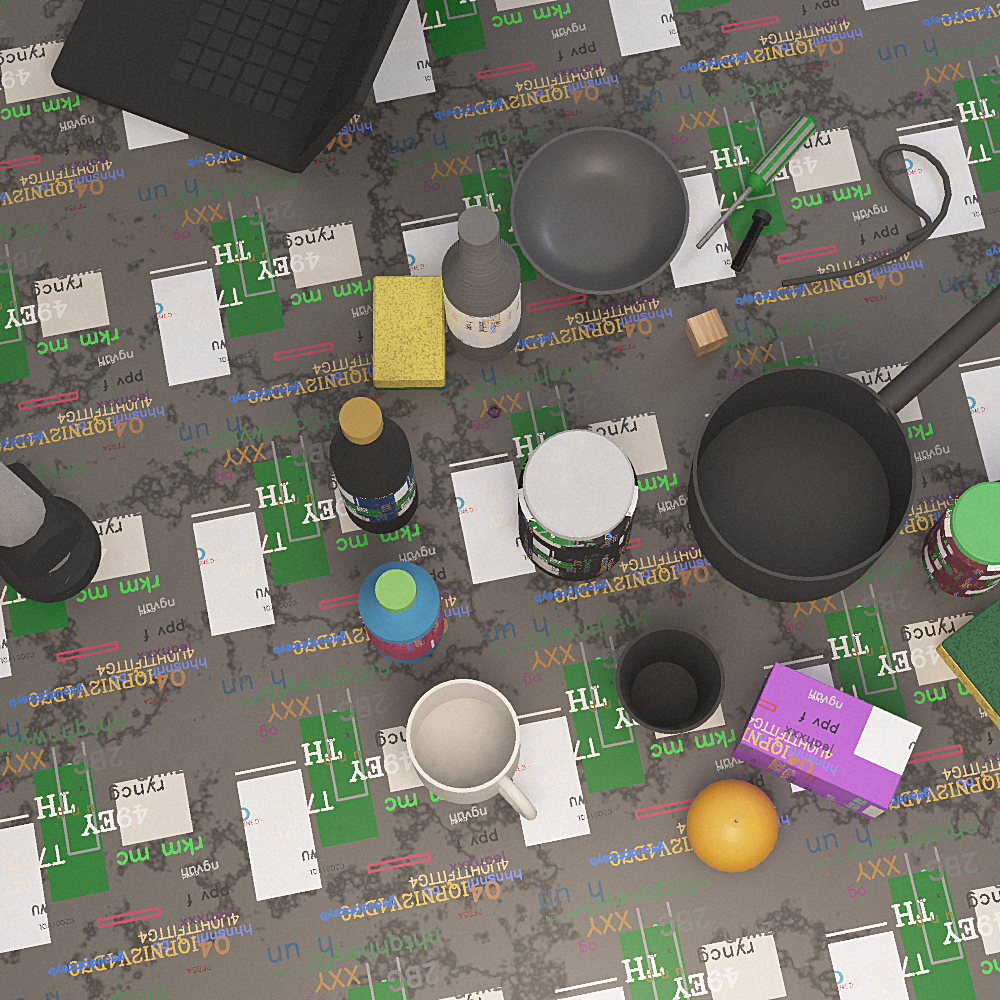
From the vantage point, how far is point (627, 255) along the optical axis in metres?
1.82

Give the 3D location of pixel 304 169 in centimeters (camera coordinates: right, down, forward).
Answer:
(-16.1, -27.3, 182.2)

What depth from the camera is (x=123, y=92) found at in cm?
185.0

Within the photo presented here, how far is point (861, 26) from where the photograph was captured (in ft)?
6.14

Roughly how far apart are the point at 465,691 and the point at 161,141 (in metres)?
0.54

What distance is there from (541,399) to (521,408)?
1.8 centimetres

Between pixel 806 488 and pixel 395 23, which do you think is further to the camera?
pixel 806 488

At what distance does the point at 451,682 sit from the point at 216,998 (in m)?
0.30

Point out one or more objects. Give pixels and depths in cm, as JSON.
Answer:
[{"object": "pot", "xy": [812, 471], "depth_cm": 177.2}, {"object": "bottle", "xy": [373, 468], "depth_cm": 161.0}]

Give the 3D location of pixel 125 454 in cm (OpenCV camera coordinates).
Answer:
(-30.3, -3.7, 178.6)

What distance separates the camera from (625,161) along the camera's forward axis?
182.6 centimetres

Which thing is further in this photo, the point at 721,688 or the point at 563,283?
the point at 563,283

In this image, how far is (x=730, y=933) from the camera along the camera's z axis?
5.537ft

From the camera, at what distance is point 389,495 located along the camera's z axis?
1.66 meters

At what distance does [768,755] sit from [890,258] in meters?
0.44

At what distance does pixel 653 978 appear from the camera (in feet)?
5.51

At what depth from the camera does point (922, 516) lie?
1766 millimetres
